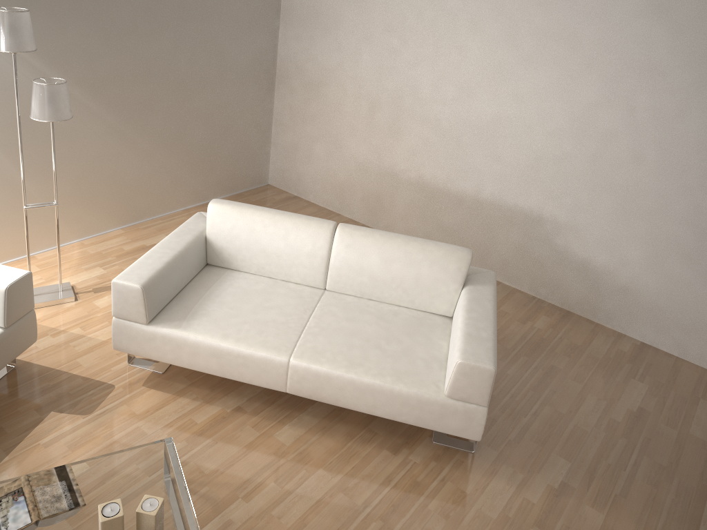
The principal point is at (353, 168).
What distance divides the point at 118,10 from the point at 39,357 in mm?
2207

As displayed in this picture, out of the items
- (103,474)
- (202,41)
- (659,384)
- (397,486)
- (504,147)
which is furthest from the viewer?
(202,41)

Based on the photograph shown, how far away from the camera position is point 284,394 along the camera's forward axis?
3.03 metres

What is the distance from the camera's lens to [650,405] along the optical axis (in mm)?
3272

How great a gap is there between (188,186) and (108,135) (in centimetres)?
89

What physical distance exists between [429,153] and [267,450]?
2.50 metres

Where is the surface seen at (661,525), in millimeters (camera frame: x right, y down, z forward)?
(1295, 1502, 2541)

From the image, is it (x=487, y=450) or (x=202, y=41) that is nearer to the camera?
(x=487, y=450)

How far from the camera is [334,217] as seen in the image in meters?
5.13

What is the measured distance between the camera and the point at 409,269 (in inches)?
123

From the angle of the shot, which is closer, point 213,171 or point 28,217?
point 28,217

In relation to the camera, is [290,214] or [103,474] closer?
[103,474]

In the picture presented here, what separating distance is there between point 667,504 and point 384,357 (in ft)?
4.53

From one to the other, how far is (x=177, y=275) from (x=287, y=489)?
114cm

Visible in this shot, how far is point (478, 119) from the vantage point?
425 cm

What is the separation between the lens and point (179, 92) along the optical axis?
457 centimetres

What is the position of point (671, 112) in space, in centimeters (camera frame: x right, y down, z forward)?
(184, -32, 350)

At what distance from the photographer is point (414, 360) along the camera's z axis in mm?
2762

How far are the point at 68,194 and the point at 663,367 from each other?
155 inches

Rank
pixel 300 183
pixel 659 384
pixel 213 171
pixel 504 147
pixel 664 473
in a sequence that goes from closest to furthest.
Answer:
pixel 664 473, pixel 659 384, pixel 504 147, pixel 213 171, pixel 300 183

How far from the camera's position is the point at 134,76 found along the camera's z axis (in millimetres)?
4233

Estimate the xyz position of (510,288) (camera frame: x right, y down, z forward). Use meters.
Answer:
(1.12, 0.86, 4.33)

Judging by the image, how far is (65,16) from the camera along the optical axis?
3723 mm
